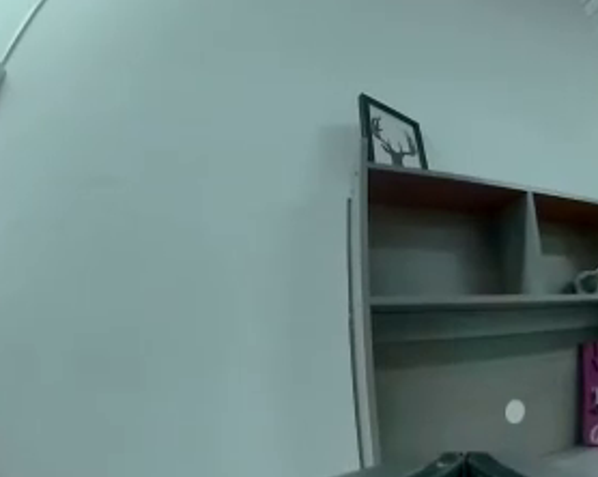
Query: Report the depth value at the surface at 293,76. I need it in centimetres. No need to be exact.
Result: 76
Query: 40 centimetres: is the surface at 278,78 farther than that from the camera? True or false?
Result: true
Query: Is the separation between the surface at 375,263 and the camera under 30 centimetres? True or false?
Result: false
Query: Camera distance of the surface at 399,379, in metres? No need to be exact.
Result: 0.52
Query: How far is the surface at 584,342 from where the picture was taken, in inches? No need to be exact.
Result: 20
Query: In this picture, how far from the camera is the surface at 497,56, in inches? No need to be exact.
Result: 31
